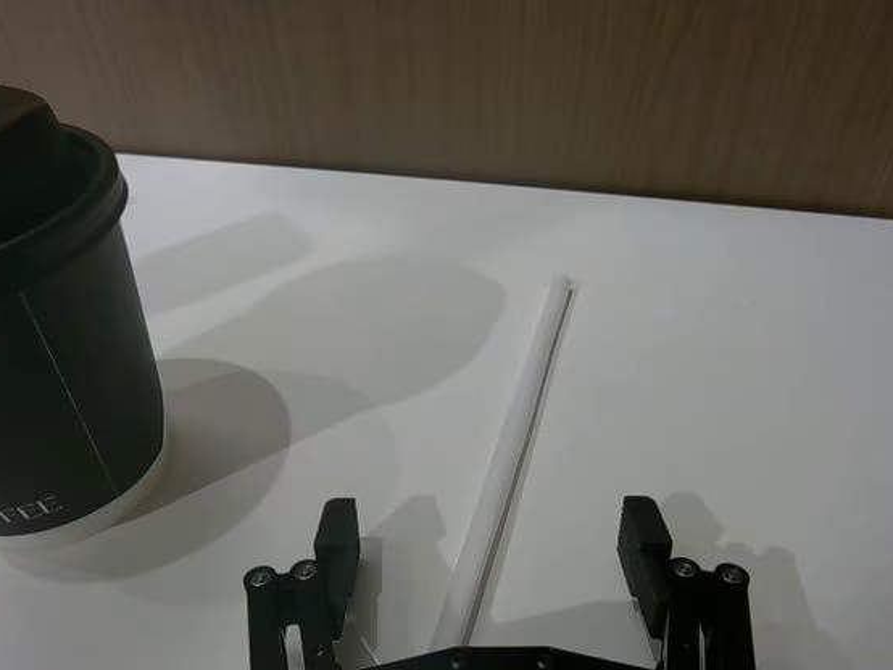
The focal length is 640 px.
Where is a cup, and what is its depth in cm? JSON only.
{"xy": [18, 324], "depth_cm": 13.3}
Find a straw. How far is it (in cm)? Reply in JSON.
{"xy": [519, 425], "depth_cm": 22.1}
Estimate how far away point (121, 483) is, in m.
0.182
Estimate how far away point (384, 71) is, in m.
0.328
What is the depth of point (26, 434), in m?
0.151
